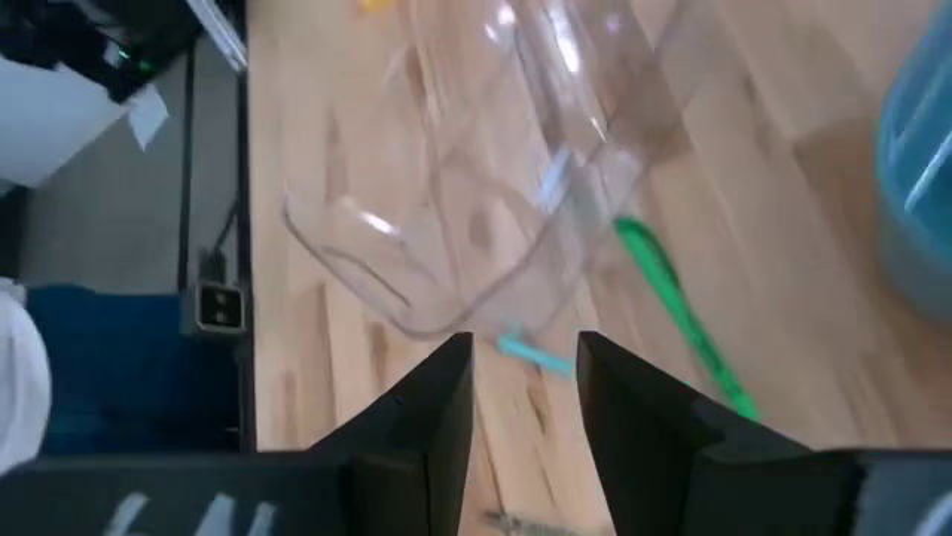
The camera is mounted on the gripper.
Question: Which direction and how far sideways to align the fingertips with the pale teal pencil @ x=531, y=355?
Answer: The side-to-side move that centers the gripper on the pale teal pencil @ x=531, y=355 is 1.9 centimeters right.

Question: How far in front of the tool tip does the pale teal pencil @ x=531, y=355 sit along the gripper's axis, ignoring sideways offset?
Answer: Along the tool axis, the pale teal pencil @ x=531, y=355 sits beyond the tool tip by 17.6 centimeters.

